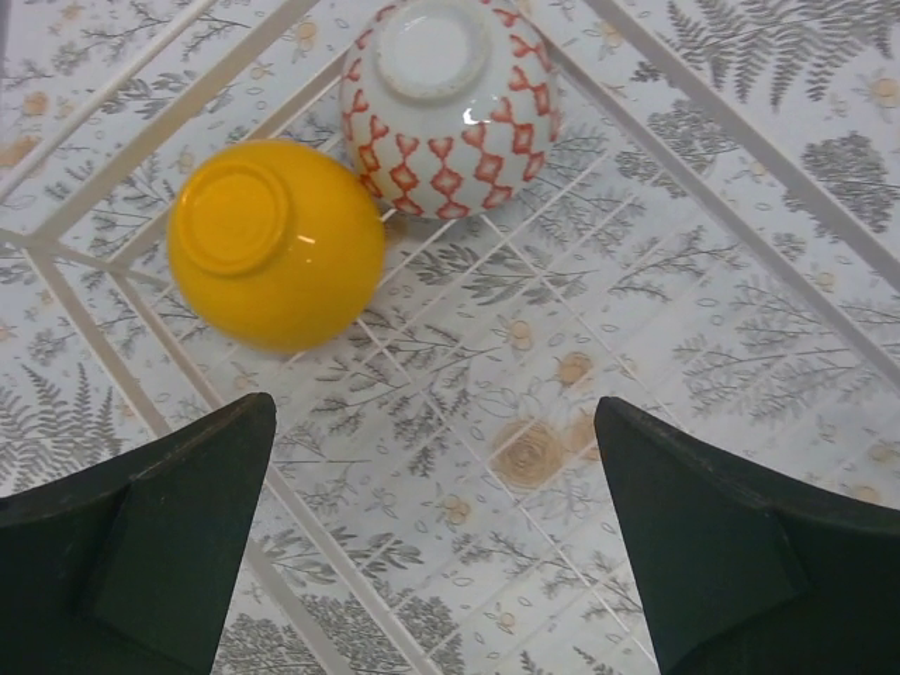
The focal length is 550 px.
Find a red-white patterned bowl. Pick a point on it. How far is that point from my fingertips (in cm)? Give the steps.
Where the fingertips would meet: pixel (433, 409), depth ≈ 14.9 cm
Red-white patterned bowl: pixel (447, 85), depth ≈ 23.3 cm
Ahead = object depth − fingertip depth = 23.3 − 14.9 = 8.4 cm
Right of the fingertips ≈ 0.5 cm
Down from the fingertips ≈ -12.7 cm
Straight-line distance = √(ahead² + right² + down²) = √(8.4² + 0.5² + (-12.7)²) = 15.2 cm
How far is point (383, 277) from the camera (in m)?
0.335
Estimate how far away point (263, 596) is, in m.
0.326
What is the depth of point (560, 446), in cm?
31.2
